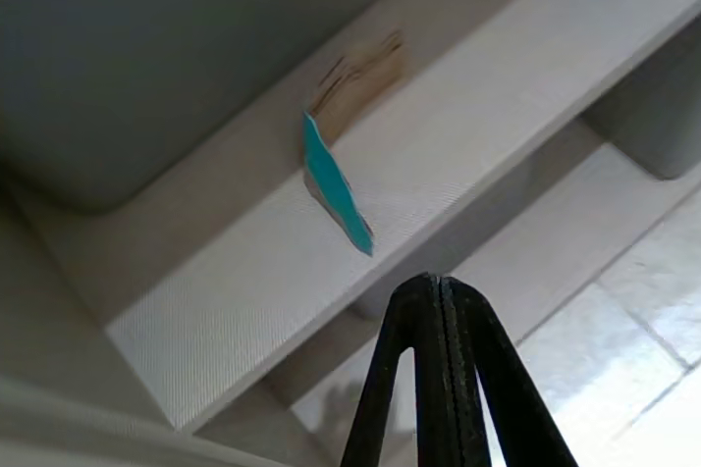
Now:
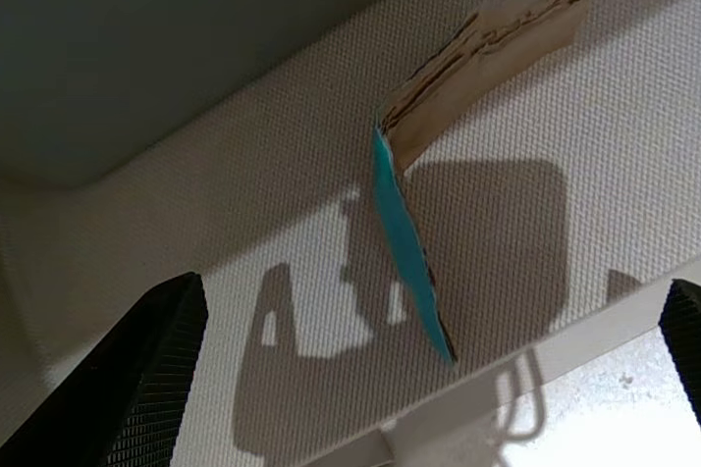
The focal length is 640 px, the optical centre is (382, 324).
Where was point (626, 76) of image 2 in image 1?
[433, 92]
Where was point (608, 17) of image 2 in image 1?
[416, 65]
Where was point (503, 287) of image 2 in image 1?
[390, 211]
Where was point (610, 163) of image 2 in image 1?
[434, 136]
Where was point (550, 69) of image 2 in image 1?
[391, 95]
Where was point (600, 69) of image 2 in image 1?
[418, 91]
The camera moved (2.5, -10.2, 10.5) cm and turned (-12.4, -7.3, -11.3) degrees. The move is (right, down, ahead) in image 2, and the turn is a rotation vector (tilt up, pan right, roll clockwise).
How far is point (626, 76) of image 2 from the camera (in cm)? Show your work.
Same point in image 1: (433, 92)
Lens distortion: small
Corrected for the turn = (433, 92) rotated by (12.4, 7.3, 11.3) degrees = (593, -63)
Shift in y = -63 - 76 = -139 px
Pixels from centre = -63 - 324 = -387 px
Depth = (focal length * move down - pixels from centre * move ahead) / shift = (640 * (-10.2) - (-387) * 10.5) / (-139) = (-6528 - (-4063.5)) / (-139) = -2464.5 / (-139) = 17.7 cm
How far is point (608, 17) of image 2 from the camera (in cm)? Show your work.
Same point in image 1: (416, 65)
Lens distortion: small
Corrected for the turn = (416, 65) rotated by (12.4, 7.3, 11.3) degrees = (581, -99)
Shift in y = -99 - 17 = -116 px
Pixels from centre = -99 - 324 = -423 px
Depth = (focal length * move down - pixels from centre * move ahead) / shift = (640 * (-10.2) - (-423) * 10.5) / (-116) = (-6528 - (-4441.5)) / (-116) = -2086.5 / (-116) = 18.0 cm
